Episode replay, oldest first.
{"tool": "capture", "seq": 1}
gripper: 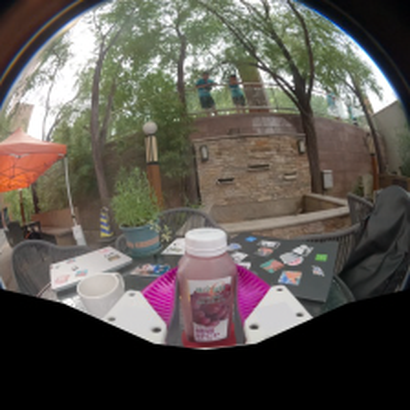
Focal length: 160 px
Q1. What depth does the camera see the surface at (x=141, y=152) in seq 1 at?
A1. 9.1 ft.

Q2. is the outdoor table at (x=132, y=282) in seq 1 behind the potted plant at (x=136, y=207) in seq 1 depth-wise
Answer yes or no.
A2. No.

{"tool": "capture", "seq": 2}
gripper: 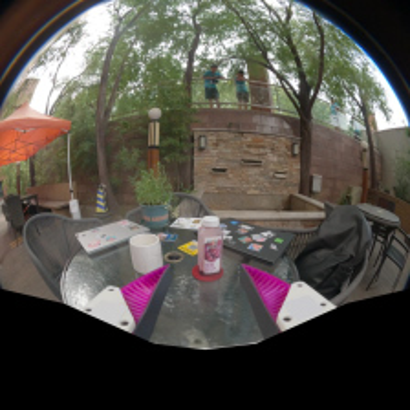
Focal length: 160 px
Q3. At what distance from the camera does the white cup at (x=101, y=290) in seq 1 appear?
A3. 0.7 ft.

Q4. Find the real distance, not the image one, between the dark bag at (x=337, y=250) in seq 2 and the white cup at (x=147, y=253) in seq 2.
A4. 2.1 ft.

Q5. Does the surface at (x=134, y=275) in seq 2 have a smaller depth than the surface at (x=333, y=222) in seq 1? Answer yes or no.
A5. Yes.

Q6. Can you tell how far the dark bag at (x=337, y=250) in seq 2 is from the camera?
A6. 1.4 ft.

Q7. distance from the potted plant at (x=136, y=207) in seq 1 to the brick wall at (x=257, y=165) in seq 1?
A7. 9.7 ft.

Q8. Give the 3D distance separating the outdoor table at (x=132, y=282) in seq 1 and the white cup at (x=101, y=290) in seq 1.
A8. 0.5 ft.

